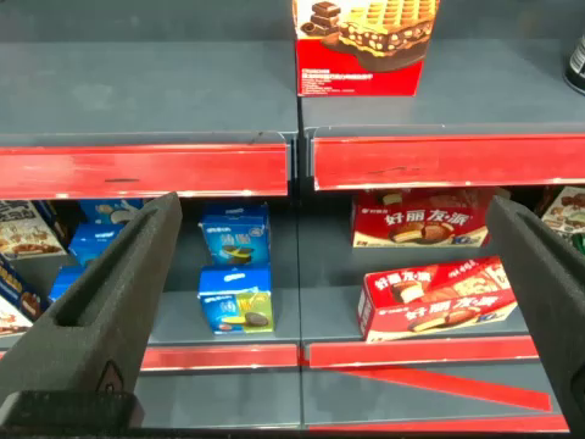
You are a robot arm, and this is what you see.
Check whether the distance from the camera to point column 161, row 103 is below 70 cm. yep
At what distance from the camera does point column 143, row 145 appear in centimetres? 29 cm
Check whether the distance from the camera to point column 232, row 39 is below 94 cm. yep
